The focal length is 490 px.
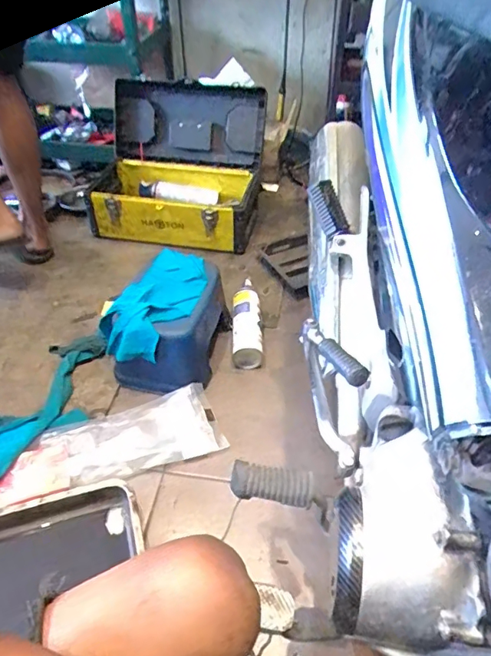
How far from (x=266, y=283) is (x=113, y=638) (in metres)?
1.020

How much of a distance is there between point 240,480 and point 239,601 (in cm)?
16.4

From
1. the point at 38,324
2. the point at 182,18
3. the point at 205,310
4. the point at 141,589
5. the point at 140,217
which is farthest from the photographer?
the point at 182,18

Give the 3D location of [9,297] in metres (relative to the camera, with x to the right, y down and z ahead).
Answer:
(-0.629, -0.081, 1.311)

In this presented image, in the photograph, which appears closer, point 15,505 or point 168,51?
point 15,505

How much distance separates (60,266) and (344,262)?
97.2cm

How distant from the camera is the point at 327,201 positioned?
754 millimetres

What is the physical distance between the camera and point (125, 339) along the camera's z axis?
0.966m

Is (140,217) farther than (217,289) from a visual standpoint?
Yes

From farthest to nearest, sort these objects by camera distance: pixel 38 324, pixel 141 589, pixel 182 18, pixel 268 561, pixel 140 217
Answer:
1. pixel 182 18
2. pixel 140 217
3. pixel 38 324
4. pixel 268 561
5. pixel 141 589

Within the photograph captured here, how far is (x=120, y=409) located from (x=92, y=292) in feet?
1.321

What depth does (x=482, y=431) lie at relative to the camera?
361 millimetres

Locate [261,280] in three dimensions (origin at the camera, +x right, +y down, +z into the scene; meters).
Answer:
(0.044, -0.126, 1.314)

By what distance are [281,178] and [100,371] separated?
1008 mm

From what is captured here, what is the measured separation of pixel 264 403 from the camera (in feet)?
3.422

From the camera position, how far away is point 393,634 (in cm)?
41.6

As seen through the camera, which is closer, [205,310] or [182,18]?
[205,310]

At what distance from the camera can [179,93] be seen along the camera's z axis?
134.4 cm

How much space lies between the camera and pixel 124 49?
4.615 ft

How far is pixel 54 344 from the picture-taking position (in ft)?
3.897

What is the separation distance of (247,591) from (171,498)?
1.711 feet

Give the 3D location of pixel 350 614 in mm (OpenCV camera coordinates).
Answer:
(89, 242, 416)

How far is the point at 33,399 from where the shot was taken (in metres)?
1.033
